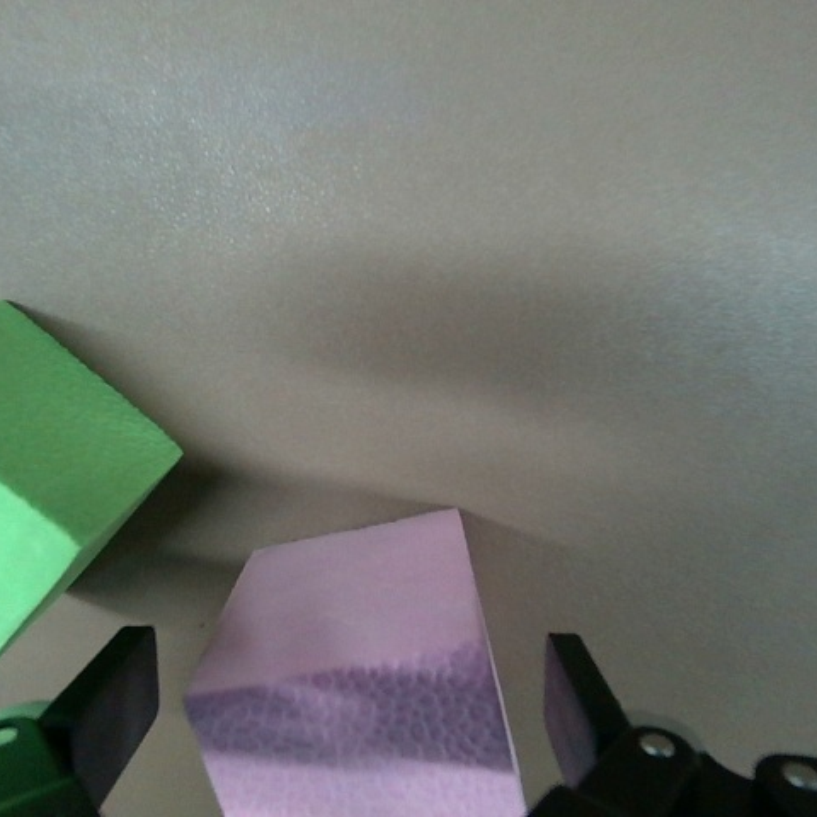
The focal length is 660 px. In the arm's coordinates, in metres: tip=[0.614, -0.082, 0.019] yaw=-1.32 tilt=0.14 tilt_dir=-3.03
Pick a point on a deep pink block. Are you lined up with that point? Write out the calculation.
Deep pink block: at (344, 697)
Going straight down, the gripper lands at: (352, 665)
Error right in the picture ~ 0.002 m
Error up in the picture ~ 0.018 m, ignoring height (the point only appears below the landing spot because of the viewpoint)
Picture right, in the arm's axes = (cos(yaw), sin(yaw)) = (cos(-1.32), sin(-1.32)) = (0.248, -0.969)
Picture up, in the arm's axes = (-sin(yaw), cos(yaw)) = (0.969, 0.248)
Move = error right * picture right + error up * picture up = 0.002 * (0.248, -0.969) + 0.018 * (0.969, 0.248) = (0.018, 0.003) m
New position = tip + move = (0.614, -0.082) + (0.018, 0.003) = (0.632, -0.079) m
Length of the move = sqrt(0.018**2 + 0.003**2) = 0.018 m
Lined up (within 0.02 m)? 0.018 < 0.02, so yes
